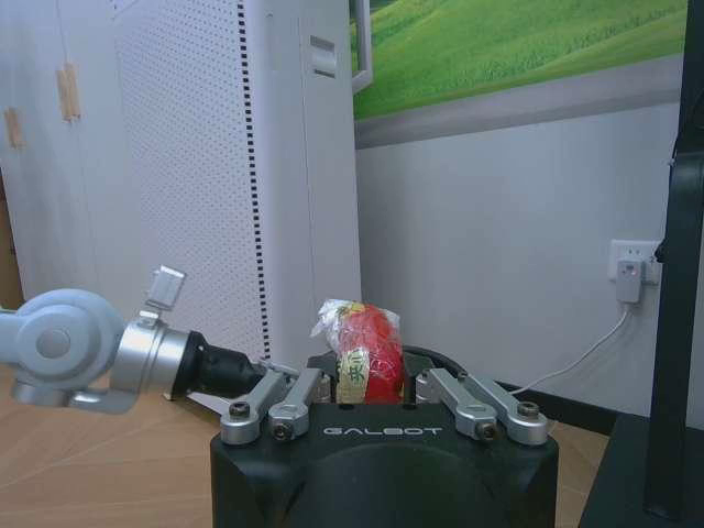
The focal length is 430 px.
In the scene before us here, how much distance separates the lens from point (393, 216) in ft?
4.10

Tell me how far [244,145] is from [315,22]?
11.92 inches

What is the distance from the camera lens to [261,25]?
77.0 centimetres

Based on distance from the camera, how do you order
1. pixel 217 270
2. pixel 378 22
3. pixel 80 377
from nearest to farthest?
pixel 80 377, pixel 217 270, pixel 378 22

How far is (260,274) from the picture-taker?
84.3 centimetres

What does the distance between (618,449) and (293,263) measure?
0.69 meters

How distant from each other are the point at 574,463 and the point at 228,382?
775 millimetres

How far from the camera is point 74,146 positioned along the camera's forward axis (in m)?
1.47

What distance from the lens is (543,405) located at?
1024mm

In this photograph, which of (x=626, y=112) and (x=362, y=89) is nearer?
(x=626, y=112)

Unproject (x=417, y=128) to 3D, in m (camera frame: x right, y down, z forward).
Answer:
(0.189, -0.372, 1.149)

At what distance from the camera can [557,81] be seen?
2.985ft

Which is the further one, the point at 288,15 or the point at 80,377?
the point at 288,15

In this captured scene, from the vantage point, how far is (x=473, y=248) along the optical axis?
109.8 centimetres

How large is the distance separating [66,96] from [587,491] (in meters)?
1.83

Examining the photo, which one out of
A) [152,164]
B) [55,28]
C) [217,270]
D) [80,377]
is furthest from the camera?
[55,28]

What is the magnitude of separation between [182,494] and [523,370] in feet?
2.67

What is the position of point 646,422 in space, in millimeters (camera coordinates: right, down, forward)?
(586, 304, 835)

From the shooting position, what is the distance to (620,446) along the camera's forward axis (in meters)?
0.77

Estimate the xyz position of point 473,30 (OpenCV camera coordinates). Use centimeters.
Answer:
(30.0, -56.0, 100.9)

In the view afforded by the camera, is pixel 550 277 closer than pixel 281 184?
No

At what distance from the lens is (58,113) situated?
151.9cm

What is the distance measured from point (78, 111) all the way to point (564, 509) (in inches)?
66.99
